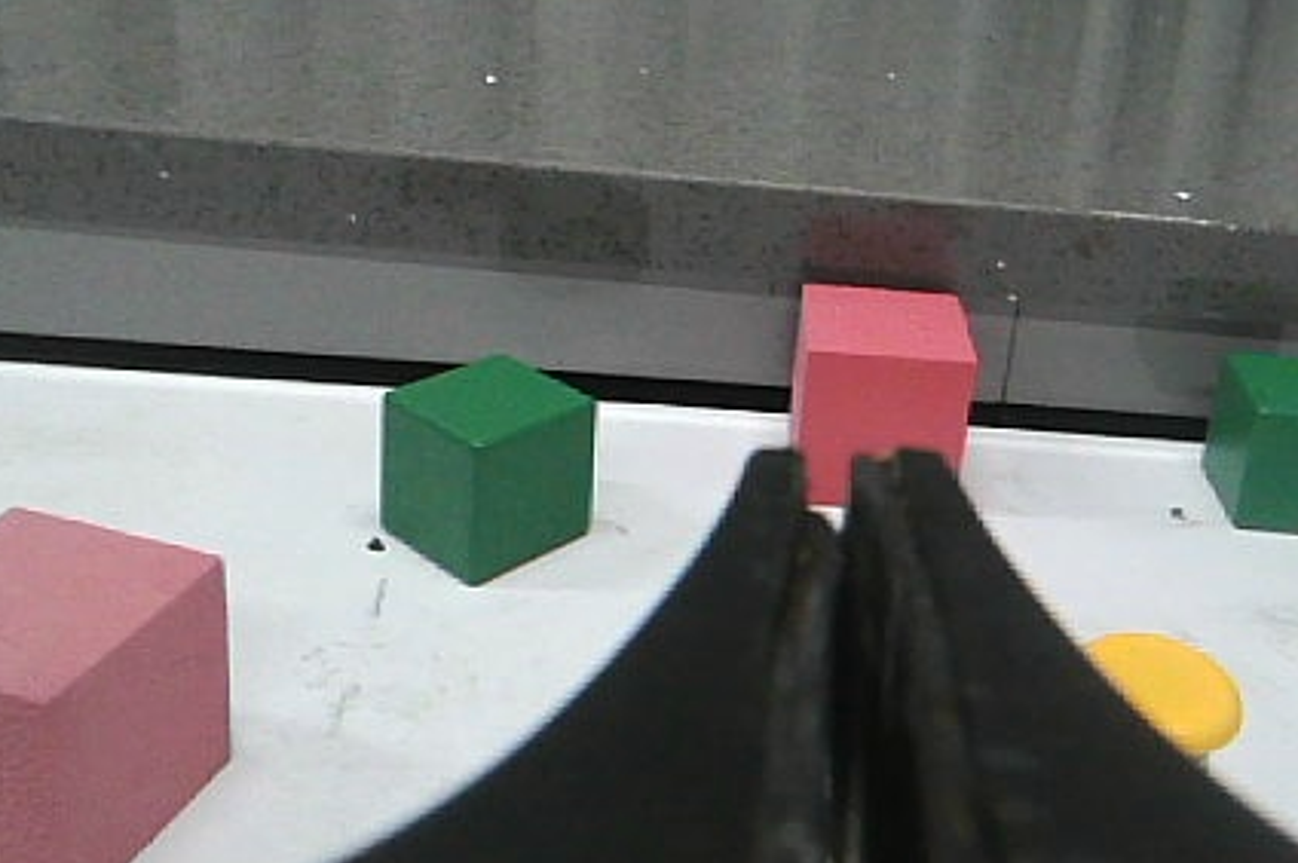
To grasp the green cube @ (488,439), the gripper must open about 6.4 cm.
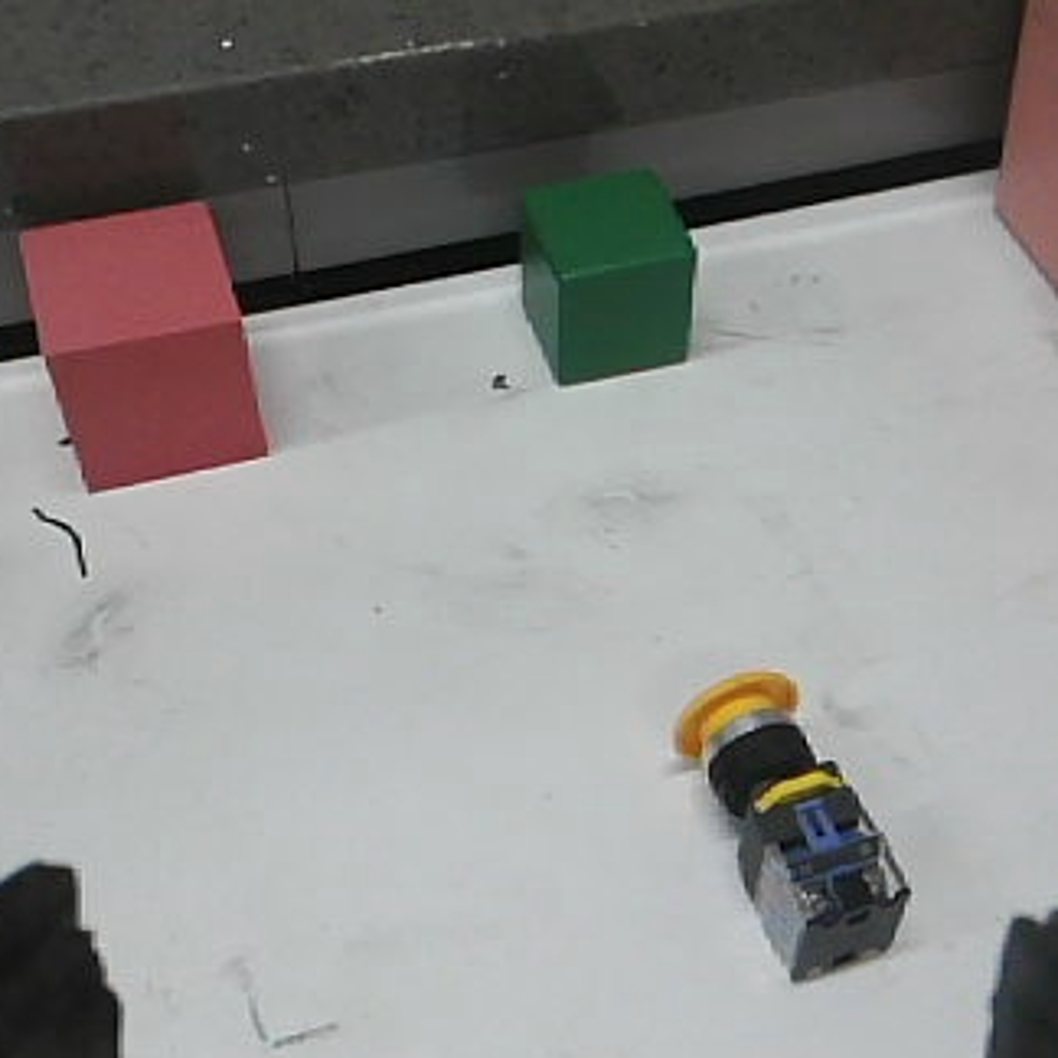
To grasp the pink cube @ (138,315), the gripper must open about 5.6 cm.
